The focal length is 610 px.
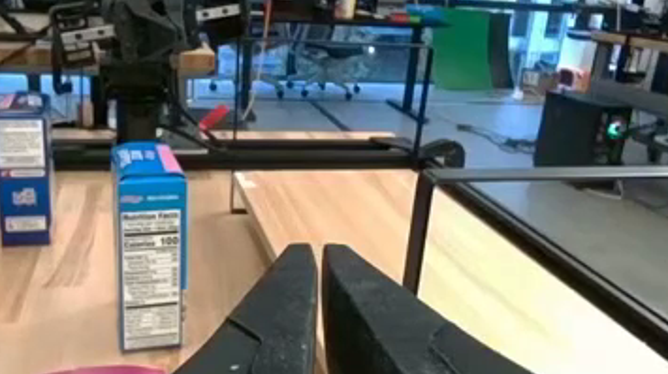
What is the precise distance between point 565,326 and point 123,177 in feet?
0.867

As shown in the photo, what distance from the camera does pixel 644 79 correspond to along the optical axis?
351.0 centimetres

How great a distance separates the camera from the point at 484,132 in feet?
11.893

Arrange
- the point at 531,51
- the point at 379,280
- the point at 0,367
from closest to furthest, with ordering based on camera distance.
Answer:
the point at 379,280 < the point at 0,367 < the point at 531,51

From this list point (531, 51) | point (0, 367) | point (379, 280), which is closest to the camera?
point (379, 280)

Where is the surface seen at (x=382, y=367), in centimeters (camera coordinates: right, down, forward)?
(0.5, 2.0, 7.0)

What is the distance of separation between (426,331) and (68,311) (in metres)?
0.363

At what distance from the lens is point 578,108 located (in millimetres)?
3464

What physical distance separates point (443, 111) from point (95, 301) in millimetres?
3691

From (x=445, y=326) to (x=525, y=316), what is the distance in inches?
12.22

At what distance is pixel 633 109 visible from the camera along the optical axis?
345.2 centimetres

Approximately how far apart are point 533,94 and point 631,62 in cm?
101.5

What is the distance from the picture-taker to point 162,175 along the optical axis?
341 mm

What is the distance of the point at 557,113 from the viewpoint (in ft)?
11.801

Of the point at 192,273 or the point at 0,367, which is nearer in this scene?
the point at 0,367

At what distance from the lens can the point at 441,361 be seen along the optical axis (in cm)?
6.7

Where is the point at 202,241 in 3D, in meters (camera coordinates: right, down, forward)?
(-0.107, 0.044, 0.491)

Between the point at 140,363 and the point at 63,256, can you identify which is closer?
the point at 140,363

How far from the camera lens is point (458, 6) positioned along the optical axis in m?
4.204

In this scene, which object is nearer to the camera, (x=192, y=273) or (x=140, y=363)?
(x=140, y=363)

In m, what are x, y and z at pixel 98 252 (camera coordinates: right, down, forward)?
(-0.180, 0.050, 0.453)

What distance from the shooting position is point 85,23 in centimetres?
51.1

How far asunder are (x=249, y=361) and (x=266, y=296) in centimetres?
1.8
